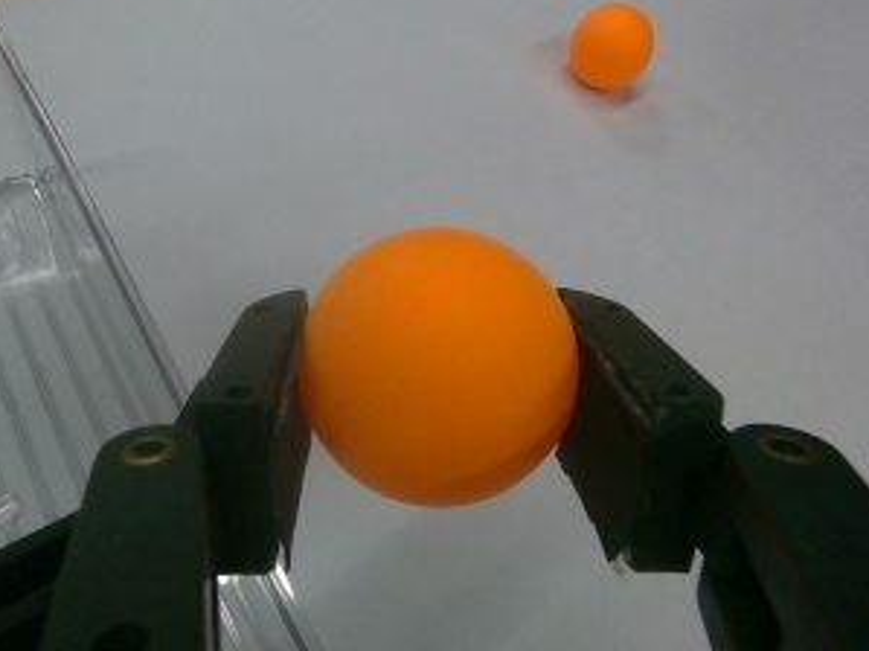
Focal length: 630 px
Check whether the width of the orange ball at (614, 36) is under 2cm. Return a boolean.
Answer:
false
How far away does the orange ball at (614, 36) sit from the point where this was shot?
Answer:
29.8cm
